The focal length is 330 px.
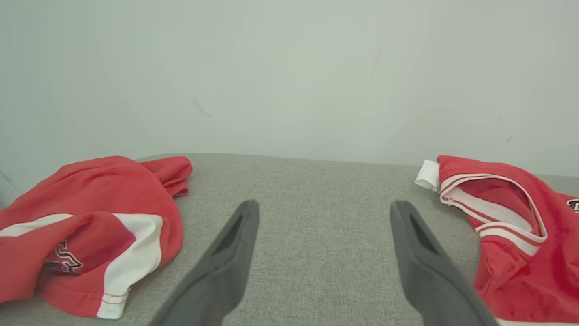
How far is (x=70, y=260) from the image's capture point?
0.23 m

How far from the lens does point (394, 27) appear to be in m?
0.52

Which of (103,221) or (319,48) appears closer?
(103,221)

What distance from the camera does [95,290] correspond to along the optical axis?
22.6 cm

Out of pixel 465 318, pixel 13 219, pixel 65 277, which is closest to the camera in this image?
pixel 465 318

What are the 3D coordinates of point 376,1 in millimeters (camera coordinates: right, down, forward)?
(132, -242, 512)

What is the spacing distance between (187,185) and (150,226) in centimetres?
12.8

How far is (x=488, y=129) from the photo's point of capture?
0.56m

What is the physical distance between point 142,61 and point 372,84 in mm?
384

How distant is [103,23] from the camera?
0.57 meters

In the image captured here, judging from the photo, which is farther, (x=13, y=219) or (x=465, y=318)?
(x=13, y=219)

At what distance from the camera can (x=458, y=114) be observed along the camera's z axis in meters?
0.55

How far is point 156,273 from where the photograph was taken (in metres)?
0.26

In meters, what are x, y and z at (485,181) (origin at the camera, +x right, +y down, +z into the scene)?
(0.185, 0.017, 0.296)

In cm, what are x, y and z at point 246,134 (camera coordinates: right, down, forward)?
(-7.6, -5.0, 61.8)

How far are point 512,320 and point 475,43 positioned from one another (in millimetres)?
461

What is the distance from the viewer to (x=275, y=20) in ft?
1.78

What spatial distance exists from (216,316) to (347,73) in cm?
52.6

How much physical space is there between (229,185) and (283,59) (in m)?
0.27

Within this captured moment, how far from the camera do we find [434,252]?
0.08 metres

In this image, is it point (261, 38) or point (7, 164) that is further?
point (7, 164)

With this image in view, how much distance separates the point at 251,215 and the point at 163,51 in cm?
55.5

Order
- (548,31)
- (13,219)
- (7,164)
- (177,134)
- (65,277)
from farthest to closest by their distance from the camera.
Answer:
(7,164) > (177,134) > (548,31) > (13,219) > (65,277)
